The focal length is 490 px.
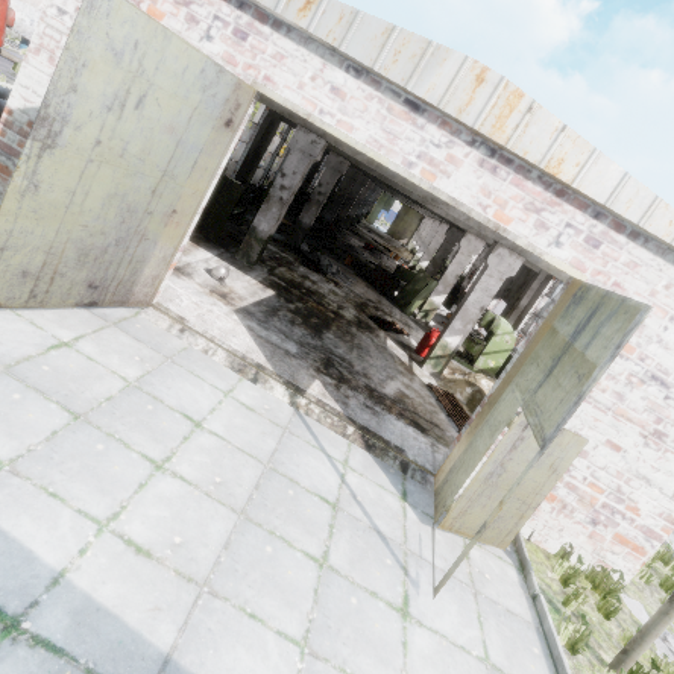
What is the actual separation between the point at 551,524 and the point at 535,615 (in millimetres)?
1928

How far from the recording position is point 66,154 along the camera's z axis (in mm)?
5323

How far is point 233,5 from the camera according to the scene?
669 cm

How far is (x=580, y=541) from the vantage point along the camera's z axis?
8220mm

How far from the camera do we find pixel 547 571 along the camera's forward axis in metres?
7.77

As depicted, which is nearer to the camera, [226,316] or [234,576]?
[234,576]

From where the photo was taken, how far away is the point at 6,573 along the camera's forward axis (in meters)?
3.66

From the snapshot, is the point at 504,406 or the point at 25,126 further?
the point at 25,126

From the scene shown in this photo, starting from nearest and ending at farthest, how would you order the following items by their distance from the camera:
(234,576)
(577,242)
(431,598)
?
(234,576)
(431,598)
(577,242)

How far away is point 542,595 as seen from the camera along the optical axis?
269 inches

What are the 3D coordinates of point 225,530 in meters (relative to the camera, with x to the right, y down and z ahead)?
(-1.10, 1.89, 5.06)

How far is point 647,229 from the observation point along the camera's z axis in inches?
259

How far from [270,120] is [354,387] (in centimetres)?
1266

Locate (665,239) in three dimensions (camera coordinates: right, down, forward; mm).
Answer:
(4567, -1385, 6577)

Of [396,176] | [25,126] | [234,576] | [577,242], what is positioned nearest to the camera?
[234,576]

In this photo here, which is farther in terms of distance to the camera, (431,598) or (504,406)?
(504,406)

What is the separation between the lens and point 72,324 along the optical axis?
6678mm

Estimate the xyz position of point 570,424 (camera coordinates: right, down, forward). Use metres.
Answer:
(3.65, 1.32, 7.72)

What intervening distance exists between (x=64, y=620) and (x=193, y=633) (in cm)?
94

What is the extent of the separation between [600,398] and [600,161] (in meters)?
3.55

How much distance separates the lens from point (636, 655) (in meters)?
6.23

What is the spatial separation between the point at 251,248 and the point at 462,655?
10.4 meters

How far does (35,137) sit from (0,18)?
22973 mm
